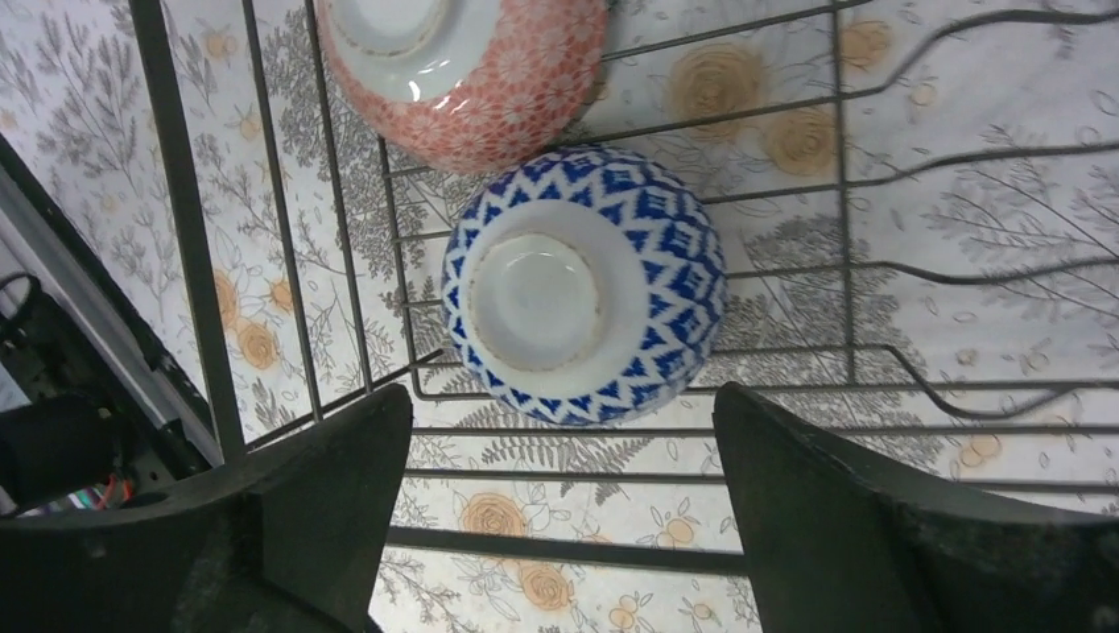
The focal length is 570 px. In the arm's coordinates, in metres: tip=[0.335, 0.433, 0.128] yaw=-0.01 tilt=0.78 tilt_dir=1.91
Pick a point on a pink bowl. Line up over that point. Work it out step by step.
Pink bowl: pixel (463, 73)
Going straight down, the gripper lands at: (605, 358)
Gap right in the image ≈ -0.050 m
Gap up in the image ≈ 0.096 m
Image right, in the arm's axes = (cos(yaw), sin(yaw)) = (cos(-0.01), sin(-0.01)) = (1.000, -0.010)
Image up, in the arm's axes = (-sin(yaw), cos(yaw)) = (0.010, 1.000)
Move = gap right * image right + gap up * image up = -0.050 * (1.000, -0.010) + 0.096 * (0.010, 1.000) = (-0.049, 0.097) m
New position = tip + move = (0.335, 0.433) + (-0.049, 0.097) = (0.286, 0.530) m
Length of the move = sqrt((-0.049)^2 + 0.097^2) = 0.109 m
Lined up to begin with (within 0.02 m)? 0.109 >= 0.02, so no
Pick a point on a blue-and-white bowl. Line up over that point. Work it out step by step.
Blue-and-white bowl: pixel (585, 277)
Going straight down, the gripper lands at: (605, 358)
Gap right in the image ≈ -0.004 m
Gap up in the image ≈ 0.028 m
Image right, in the arm's axes = (cos(yaw), sin(yaw)) = (cos(-0.01), sin(-0.01)) = (1.000, -0.010)
Image up, in the arm's axes = (-sin(yaw), cos(yaw)) = (0.010, 1.000)
Move = gap right * image right + gap up * image up = -0.004 * (1.000, -0.010) + 0.028 * (0.010, 1.000) = (-0.004, 0.028) m
New position = tip + move = (0.335, 0.433) + (-0.004, 0.028) = (0.331, 0.461) m
Length of the move = sqrt((-0.004)^2 + 0.028^2) = 0.028 m
Lined up to begin with (within 0.02 m)? 0.028 >= 0.02, so no
